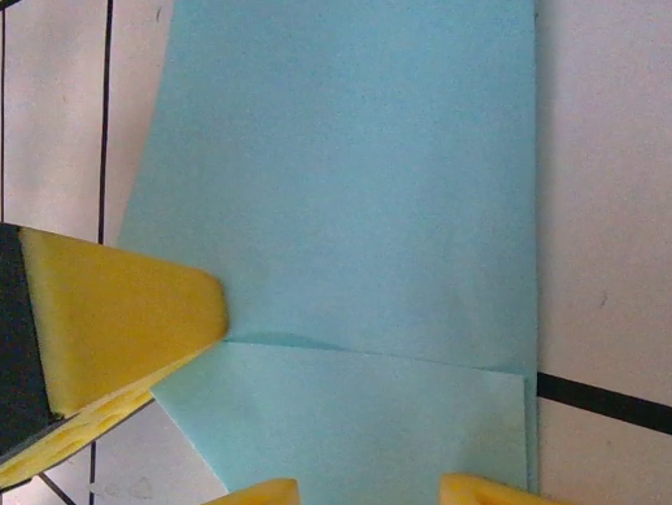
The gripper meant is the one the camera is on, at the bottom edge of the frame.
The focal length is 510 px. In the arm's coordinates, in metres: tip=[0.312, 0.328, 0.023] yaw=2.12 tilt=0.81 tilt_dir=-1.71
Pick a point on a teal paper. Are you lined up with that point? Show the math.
Teal paper: pixel (349, 425)
Going straight down, the gripper lands at: (401, 488)
Offset right in the image: about -0.013 m
Offset up in the image: about 0.011 m
Image right, in the arm's axes = (cos(yaw), sin(yaw)) = (cos(2.12), sin(2.12)) = (-0.522, 0.853)
Image up, in the arm's axes = (-sin(yaw), cos(yaw)) = (-0.853, -0.522)
Move = offset right * image right + offset up * image up = -0.013 * (-0.522, 0.853) + 0.011 * (-0.853, -0.522) = (-0.003, -0.017) m
New position = tip + move = (0.312, 0.328) + (-0.003, -0.017) = (0.309, 0.311) m
Distance to move = sqrt((-0.003)^2 + (-0.017)^2) = 0.017 m
Lined up (within 0.02 m)? 0.017 < 0.02, so yes
